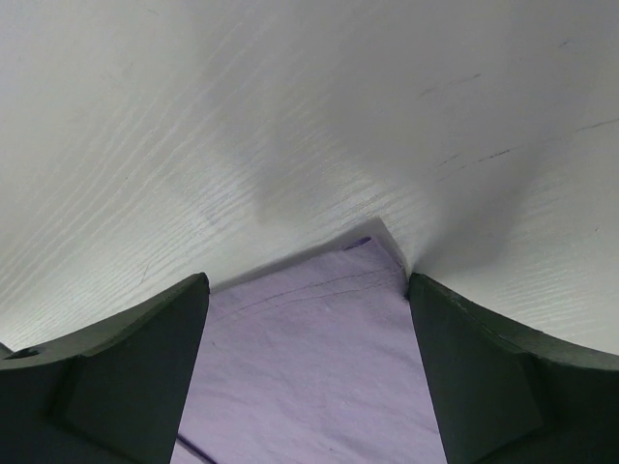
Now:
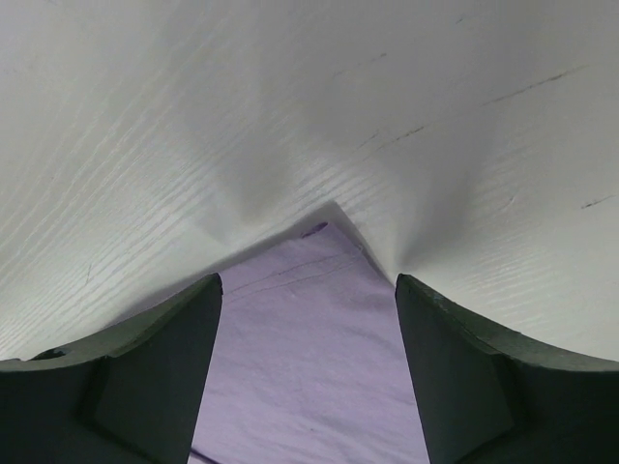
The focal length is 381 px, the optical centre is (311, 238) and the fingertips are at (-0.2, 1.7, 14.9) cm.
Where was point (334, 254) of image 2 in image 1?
[374, 269]
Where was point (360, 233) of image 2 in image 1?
[401, 251]
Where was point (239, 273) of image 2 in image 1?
[276, 281]
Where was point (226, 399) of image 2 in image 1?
[248, 409]
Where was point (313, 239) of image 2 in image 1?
[355, 252]
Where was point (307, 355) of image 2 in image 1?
[334, 371]
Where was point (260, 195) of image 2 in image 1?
[306, 206]
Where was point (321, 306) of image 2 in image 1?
[355, 322]
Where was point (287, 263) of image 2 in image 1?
[325, 275]
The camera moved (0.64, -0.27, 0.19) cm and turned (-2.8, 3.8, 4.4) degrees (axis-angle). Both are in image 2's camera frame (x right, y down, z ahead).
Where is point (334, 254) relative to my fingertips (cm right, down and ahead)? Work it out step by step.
In image 1: (374, 269)
Lens distortion: small
With the camera's turn undone = (374, 269) rotated by (2.8, -3.8, -4.4) degrees = (350, 246)
Parallax in x = 350 - 334 = 16 px
Pixels from centre = 350 - 311 = 39 px
Depth = (focal length · move right - pixels from centre · move ahead) / parallax = (381 · 0.64 - 39 · 0.19) / 16 = (243.84 - 7.41) / 16 = 236.43 / 16 = 14.8 cm
Right of the camera = (x - centre x) · depth / focal length = (334 - 311) · 14.8 / 381 = 0.9 cm
Down from the camera = (y - centre y) · depth / focal length = (254 - 238) · 14.8 / 381 = 0.6 cm
Offset = (right, down, depth) - fingertips = (0.9, 0.6, 14.8) - (-0.2, 1.7, 14.9) = (1.1, -1.1, -0.1) cm
Is that point where the fingertips would close? maybe
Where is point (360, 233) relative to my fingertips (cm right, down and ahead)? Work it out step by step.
In image 1: (401, 251)
Lens distortion: small
With the camera's turn undone = (401, 251) rotated by (2.8, -3.8, -4.4) degrees = (375, 226)
Parallax in x = 375 - 360 = 15 px
Pixels from centre = 375 - 311 = 64 px
Depth = (focal length · move right - pixels from centre · move ahead) / parallax = (381 · 0.64 - 64 · 0.19) / 15 = (243.84 - 12.16) / 15 = 231.68 / 15 = 15.4 cm
Right of the camera = (x - centre x) · depth / focal length = (360 - 311) · 15.4 / 381 = 2.0 cm
Down from the camera = (y - centre y) · depth / focal length = (233 - 238) · 15.4 / 381 = -0.2 cm
Offset = (right, down, depth) - fingertips = (2.0, -0.2, 15.4) - (-0.2, 1.7, 14.9) = (2.2, -1.9, 0.5) cm
Is that point where the fingertips would close? no
